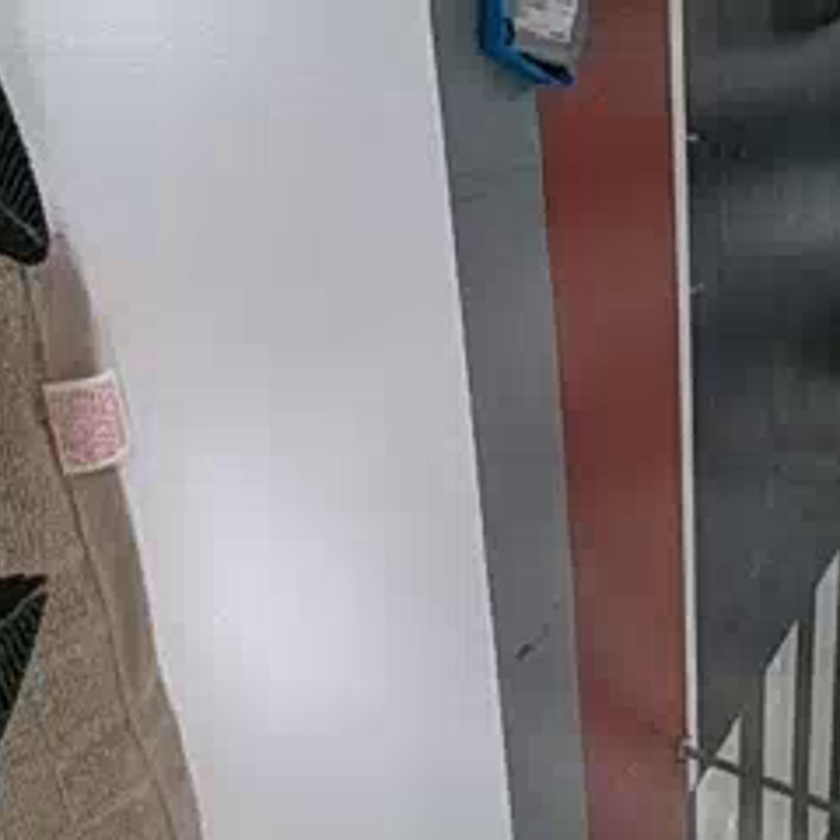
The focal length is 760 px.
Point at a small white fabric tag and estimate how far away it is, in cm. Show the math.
Location: (85, 421)
Endpoints: (79, 381), (97, 470)
Size in the image = √((97 - 79)² + (470 - 381)²) = 91 px
Real size ≈ 2.6 cm
Depth = focal length · real size / size in the image = 760 · 2.6 / 91 = 21.7 cm
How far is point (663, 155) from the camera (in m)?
2.397
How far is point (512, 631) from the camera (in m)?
2.007
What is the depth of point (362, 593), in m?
0.324
